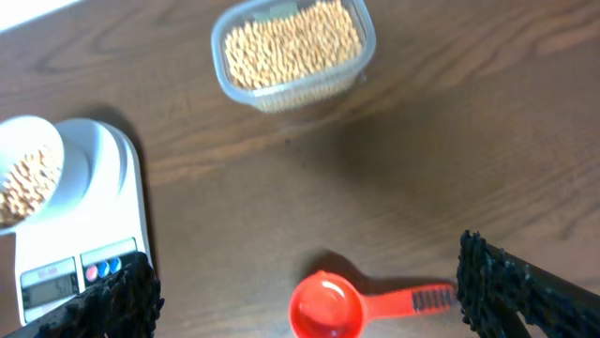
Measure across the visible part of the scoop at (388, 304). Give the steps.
Actual size ≈ 14.6 cm
Edge pixels: (290, 304), (452, 304)
Apparent size = 452 - 290 = 162 px
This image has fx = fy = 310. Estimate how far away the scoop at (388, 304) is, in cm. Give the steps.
Depth = focal length × actual size / apparent size = 310 × 14.6 / 162 = 27.9 cm
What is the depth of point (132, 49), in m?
0.430
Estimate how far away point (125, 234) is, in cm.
32.5
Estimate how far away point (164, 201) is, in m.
0.352
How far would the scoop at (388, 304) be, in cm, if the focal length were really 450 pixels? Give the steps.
Depth = focal length × actual size / apparent size = 450 × 14.6 / 162 = 40.6 cm
